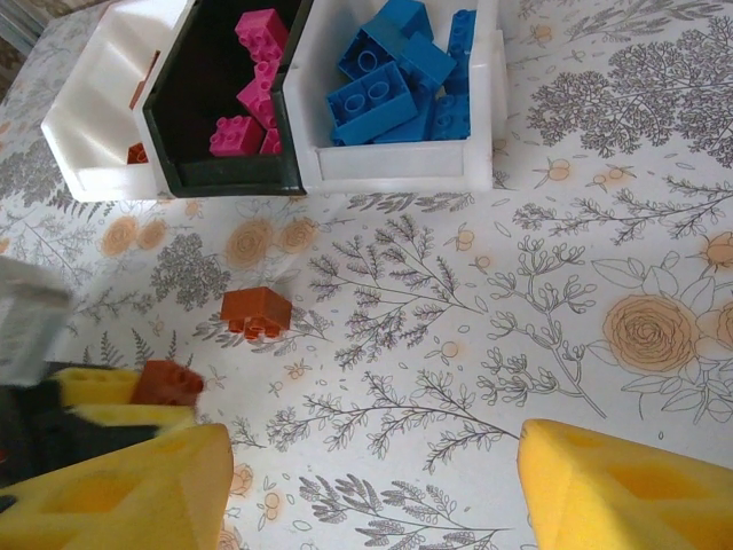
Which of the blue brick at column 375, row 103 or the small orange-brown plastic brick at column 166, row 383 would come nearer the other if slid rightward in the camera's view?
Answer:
the small orange-brown plastic brick
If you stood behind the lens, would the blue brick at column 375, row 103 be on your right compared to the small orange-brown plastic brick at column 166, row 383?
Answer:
yes
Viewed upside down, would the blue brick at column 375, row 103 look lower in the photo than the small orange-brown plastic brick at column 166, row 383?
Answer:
yes
